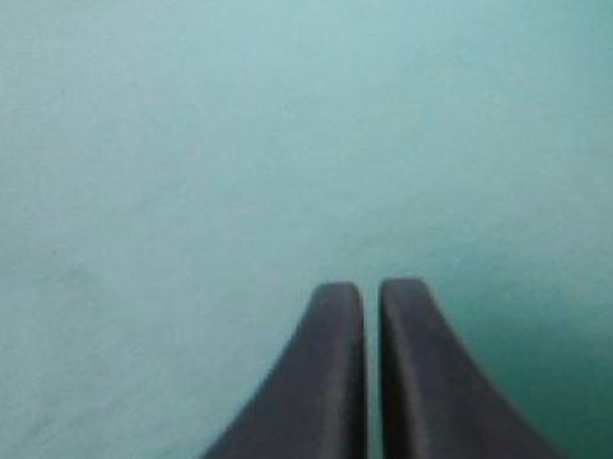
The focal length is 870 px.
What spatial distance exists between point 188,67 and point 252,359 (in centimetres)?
14.4

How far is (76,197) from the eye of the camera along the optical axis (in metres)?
0.36

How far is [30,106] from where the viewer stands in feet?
1.22

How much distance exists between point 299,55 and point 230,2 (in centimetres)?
4.5

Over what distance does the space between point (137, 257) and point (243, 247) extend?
43 mm

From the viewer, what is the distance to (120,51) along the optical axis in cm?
40.0

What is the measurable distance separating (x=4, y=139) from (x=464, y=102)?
218 mm

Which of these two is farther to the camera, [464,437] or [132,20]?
[132,20]

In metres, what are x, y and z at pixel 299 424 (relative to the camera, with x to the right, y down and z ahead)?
(-0.001, 0.018, 0.085)

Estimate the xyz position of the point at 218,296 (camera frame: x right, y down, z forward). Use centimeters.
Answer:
(-3.5, 2.6, 35.4)

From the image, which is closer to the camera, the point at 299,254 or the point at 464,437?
the point at 464,437

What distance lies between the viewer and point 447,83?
0.44 meters

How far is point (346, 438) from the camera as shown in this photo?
0.09 metres

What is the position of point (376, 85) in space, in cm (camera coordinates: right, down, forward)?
(3.6, -7.3, 43.6)

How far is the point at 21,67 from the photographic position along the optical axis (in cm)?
38.0

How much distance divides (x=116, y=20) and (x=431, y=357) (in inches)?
13.78

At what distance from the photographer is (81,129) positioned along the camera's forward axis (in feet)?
1.23

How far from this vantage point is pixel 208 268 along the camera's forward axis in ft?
1.18

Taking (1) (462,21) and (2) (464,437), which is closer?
(2) (464,437)

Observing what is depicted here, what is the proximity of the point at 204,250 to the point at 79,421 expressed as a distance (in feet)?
0.27

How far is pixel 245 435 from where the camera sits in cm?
8.3
